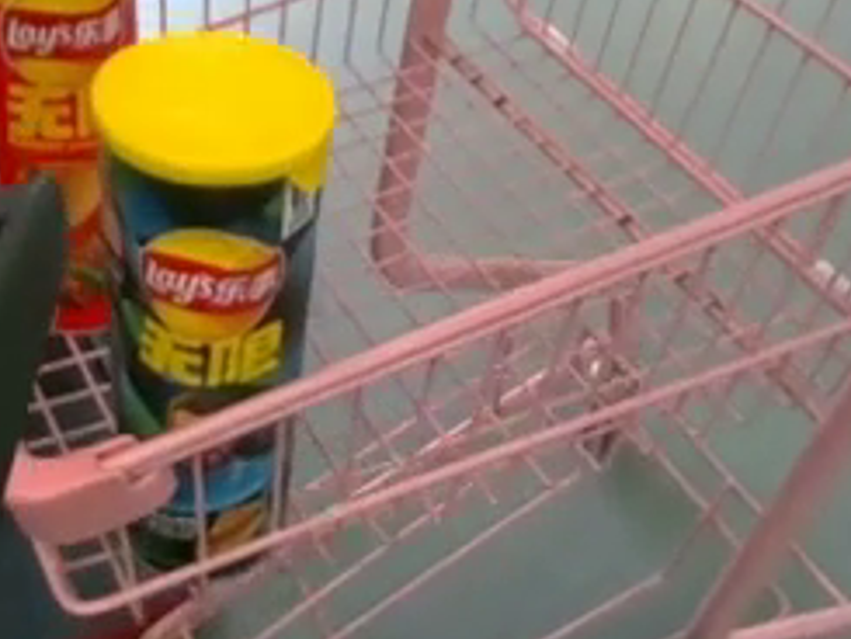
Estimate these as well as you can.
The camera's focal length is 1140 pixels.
Grasp planning: width of the yellow lid at 213,102?
Answer: ~6.5 cm
The yellow lid at 213,102 is how far from the camera?
Answer: ~30.8 cm
